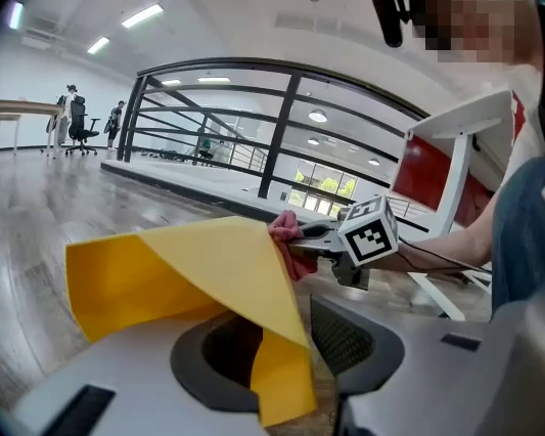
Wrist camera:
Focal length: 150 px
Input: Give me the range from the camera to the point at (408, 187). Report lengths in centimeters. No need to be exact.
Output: 68 centimeters
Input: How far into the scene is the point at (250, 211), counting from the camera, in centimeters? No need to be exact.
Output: 87 centimeters
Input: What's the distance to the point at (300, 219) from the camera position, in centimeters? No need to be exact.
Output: 84 centimeters
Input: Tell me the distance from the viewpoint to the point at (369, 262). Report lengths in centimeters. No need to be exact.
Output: 23 centimeters
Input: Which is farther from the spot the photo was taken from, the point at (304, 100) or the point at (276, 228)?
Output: The point at (304, 100)
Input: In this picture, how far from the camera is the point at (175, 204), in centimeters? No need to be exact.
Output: 77 centimeters
